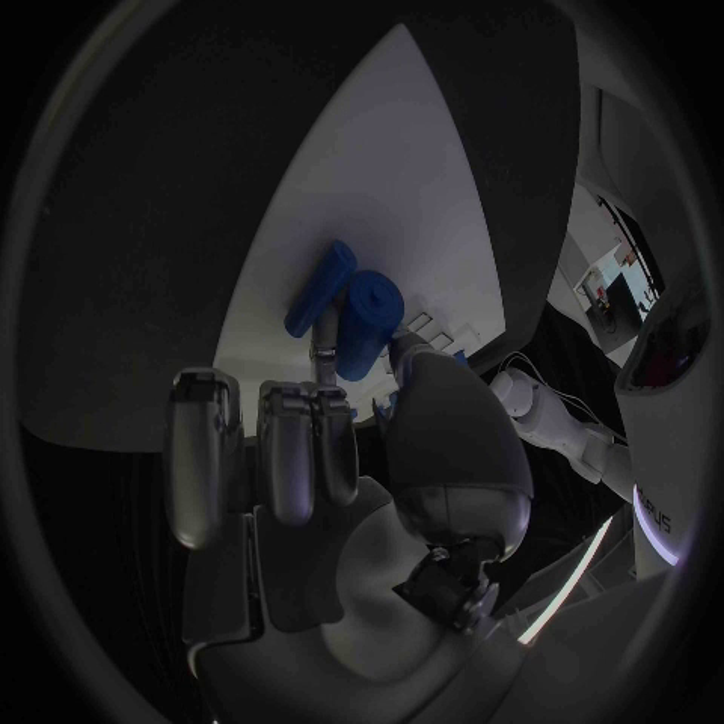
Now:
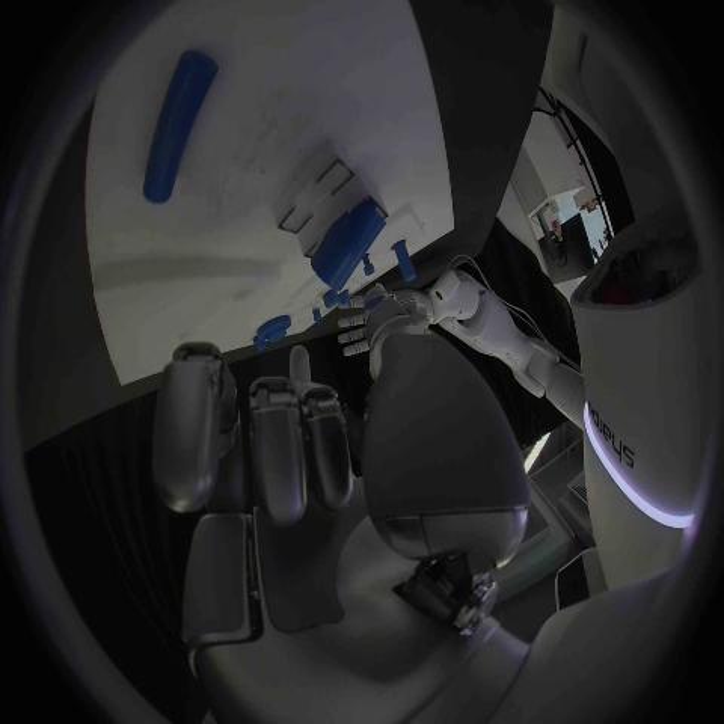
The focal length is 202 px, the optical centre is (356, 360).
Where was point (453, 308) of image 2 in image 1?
[507, 404]
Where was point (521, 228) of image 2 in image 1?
[568, 303]
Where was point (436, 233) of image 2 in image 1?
[489, 336]
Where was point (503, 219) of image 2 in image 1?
[551, 300]
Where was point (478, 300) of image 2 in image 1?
[532, 396]
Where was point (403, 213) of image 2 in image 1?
[463, 331]
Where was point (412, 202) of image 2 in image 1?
[470, 321]
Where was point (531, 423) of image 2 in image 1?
[592, 511]
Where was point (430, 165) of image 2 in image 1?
[485, 292]
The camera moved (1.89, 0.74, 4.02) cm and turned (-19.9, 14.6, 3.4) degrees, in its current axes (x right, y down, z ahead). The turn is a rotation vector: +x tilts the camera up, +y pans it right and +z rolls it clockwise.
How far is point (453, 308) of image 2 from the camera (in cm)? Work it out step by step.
Same point in image 1: (507, 404)
Lens distortion: too large to triangulate
Estimated depth ≈ 39.1 cm
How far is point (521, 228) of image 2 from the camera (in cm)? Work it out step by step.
Same point in image 1: (568, 303)
Lens distortion: too large to triangulate
Estimated depth ≈ 99.9 cm
